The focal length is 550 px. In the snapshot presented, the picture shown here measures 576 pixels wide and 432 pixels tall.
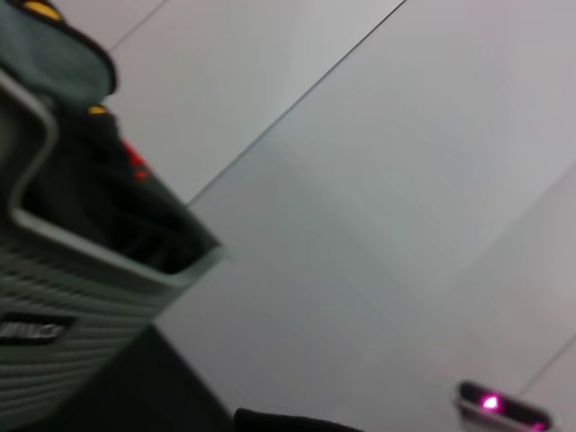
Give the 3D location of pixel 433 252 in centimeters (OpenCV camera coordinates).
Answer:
(24.7, 5.5, 89.6)

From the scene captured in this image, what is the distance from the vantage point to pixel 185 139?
89.0 cm

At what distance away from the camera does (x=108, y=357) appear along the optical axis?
41.9 cm

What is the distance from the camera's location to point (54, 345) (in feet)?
1.02

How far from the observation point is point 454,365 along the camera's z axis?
872 millimetres

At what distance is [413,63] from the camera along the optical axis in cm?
93.9

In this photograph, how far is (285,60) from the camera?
2.968 ft

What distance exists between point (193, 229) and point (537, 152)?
27.12 inches

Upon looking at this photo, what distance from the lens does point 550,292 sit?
0.88m

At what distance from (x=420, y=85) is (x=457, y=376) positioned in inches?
18.96

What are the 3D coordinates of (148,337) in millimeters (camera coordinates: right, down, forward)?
(-202, 180, 831)

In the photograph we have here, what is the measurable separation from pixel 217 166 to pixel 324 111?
20.9cm

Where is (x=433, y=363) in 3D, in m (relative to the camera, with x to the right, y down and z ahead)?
(0.240, 0.230, 0.875)

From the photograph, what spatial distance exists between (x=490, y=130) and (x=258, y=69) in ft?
1.30

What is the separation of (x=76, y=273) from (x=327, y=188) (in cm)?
68.2

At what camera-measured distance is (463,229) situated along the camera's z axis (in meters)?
0.90

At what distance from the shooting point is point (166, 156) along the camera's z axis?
34.94 inches

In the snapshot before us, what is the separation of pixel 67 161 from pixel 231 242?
0.58 meters
